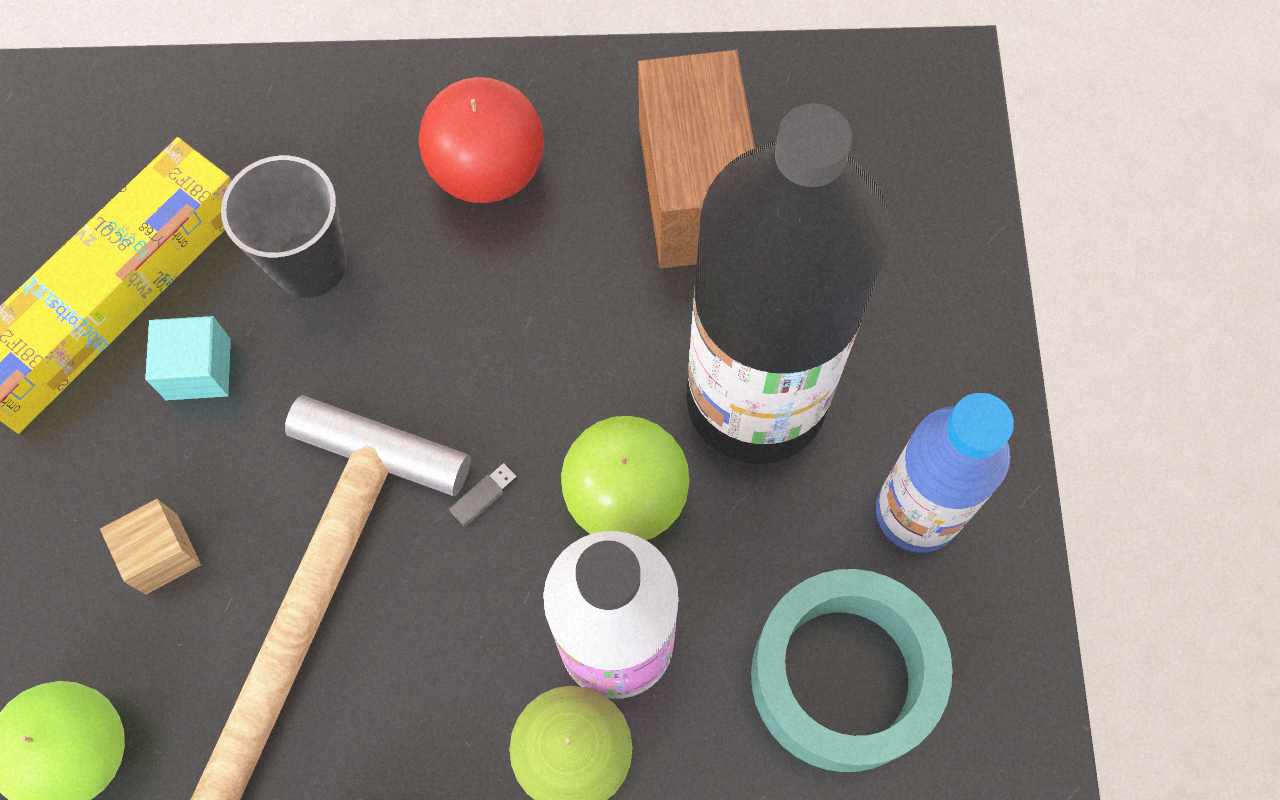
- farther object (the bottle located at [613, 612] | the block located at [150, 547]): the block
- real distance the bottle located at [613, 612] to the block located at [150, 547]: 0.303 metres
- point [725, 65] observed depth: 0.830 metres
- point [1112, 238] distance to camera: 1.828 metres
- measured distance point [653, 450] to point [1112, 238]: 1.265 metres
